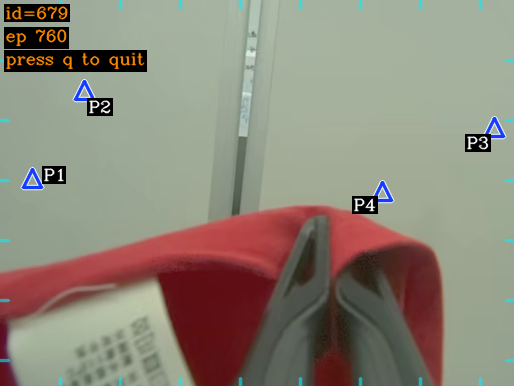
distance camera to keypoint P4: 28.3 in.
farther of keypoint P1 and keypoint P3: Keypoint P1.
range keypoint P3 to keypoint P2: 26.8 in.
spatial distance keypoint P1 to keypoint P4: 23.0 in.
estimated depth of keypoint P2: 30.6 in.
